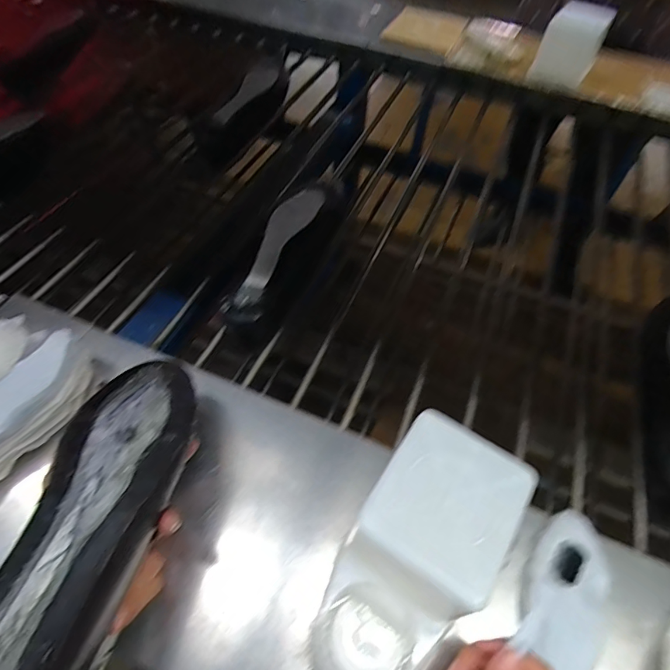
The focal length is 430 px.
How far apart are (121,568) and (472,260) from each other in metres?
0.935

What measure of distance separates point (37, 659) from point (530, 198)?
1.119m

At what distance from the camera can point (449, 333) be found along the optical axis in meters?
0.917

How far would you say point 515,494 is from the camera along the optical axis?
1.001ft

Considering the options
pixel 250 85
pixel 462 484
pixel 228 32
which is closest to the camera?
pixel 462 484

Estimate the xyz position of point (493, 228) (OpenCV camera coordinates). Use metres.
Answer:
(0.383, -0.256, 1.039)

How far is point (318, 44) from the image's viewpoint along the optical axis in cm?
110.6

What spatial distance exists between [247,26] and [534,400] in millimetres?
1107

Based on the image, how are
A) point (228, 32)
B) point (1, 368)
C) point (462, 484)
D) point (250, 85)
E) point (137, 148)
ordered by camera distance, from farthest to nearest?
point (137, 148)
point (228, 32)
point (250, 85)
point (1, 368)
point (462, 484)

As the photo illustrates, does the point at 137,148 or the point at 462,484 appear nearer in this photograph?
the point at 462,484

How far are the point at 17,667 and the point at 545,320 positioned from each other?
0.981 m

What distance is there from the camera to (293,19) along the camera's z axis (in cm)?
128.9

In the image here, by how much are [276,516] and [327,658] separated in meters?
0.112

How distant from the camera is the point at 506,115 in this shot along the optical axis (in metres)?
0.937

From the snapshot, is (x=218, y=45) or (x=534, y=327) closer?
(x=534, y=327)

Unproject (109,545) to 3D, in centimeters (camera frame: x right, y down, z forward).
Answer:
(-13.4, 12.5, 25.6)

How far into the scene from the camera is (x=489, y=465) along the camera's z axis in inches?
12.38

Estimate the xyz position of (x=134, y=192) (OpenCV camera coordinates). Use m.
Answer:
(-0.592, -0.423, 1.274)

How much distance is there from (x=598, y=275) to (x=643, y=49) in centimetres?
65.3

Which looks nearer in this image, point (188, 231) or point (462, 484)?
point (462, 484)

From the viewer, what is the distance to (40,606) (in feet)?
0.769

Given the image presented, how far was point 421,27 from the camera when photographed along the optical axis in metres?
1.076

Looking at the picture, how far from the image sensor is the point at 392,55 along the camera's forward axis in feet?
3.348
